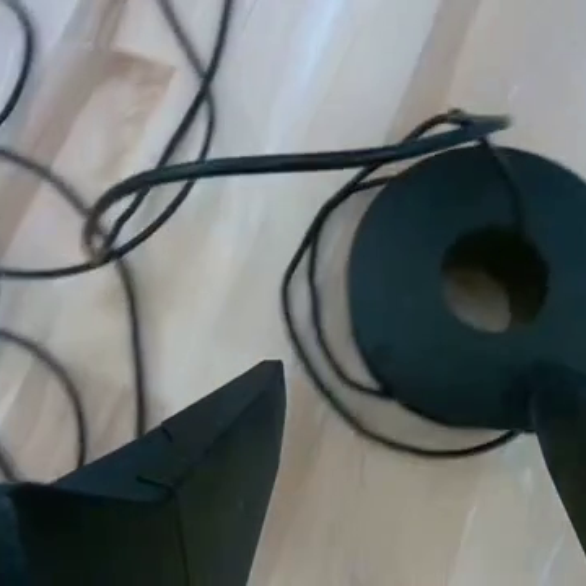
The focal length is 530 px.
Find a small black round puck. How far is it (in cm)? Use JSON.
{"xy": [547, 243], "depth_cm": 12.2}
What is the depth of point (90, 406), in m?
0.147
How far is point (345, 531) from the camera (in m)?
0.138
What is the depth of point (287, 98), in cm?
17.1
